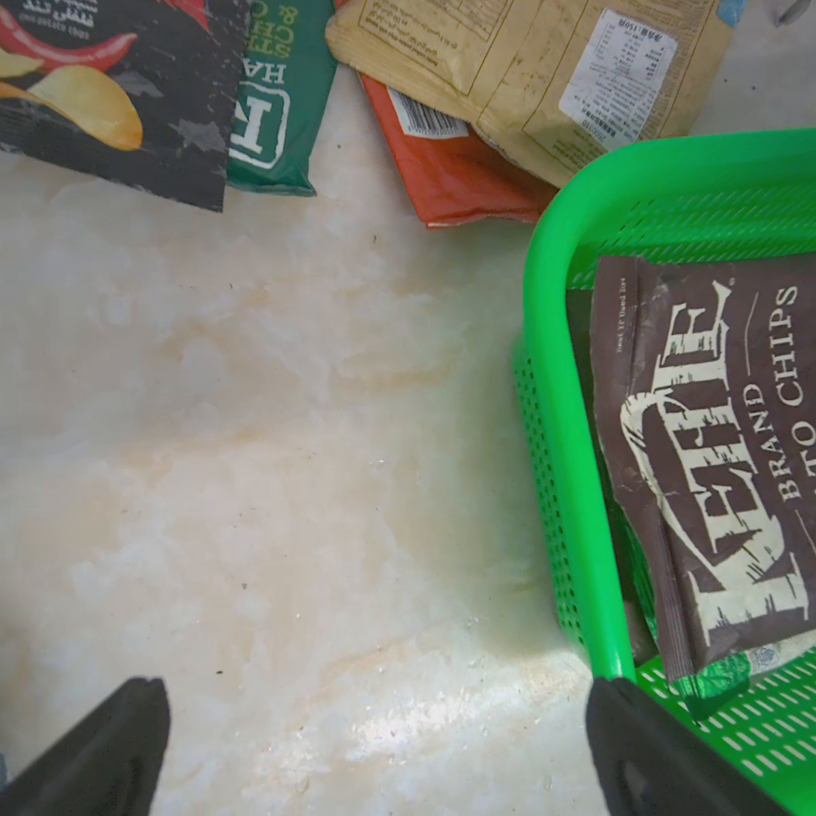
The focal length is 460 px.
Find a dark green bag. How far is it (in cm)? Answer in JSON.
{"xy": [291, 63], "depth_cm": 25.4}
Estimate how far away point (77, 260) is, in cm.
23.5
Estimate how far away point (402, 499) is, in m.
0.25
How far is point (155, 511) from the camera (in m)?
0.23
